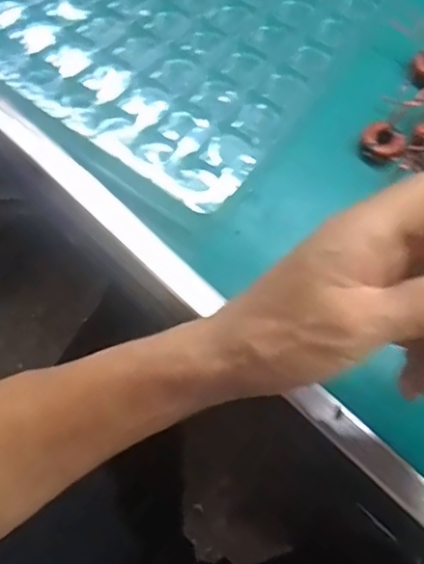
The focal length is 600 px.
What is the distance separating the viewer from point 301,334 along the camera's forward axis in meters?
0.25

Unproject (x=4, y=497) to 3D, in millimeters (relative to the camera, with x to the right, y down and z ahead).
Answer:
(-102, 106, 297)

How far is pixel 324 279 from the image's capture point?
24.5 centimetres

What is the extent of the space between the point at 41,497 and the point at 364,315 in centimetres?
18.8

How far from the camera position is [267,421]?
3.321ft

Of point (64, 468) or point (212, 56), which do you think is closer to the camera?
point (64, 468)

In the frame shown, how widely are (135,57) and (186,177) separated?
0.10m

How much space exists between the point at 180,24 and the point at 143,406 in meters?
0.29

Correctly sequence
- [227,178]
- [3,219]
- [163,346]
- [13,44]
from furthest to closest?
[3,219], [13,44], [227,178], [163,346]

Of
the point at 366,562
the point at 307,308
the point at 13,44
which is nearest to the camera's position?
the point at 307,308

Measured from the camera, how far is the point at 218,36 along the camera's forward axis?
42.5 centimetres

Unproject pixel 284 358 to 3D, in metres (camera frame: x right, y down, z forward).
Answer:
(0.030, 0.031, 0.251)

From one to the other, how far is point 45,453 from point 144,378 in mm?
63

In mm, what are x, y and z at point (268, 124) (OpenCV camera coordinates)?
(38, -105, 393)

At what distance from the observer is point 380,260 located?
0.25 metres

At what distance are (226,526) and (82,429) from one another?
785mm

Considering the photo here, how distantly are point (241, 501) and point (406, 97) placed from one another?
30.52 inches

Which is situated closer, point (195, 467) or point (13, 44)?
point (13, 44)

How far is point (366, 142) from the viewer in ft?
1.29

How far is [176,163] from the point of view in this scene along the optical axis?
0.37 meters

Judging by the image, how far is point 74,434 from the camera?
11.17 inches

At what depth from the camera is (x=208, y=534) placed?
0.99m

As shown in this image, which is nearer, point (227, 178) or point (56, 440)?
point (56, 440)
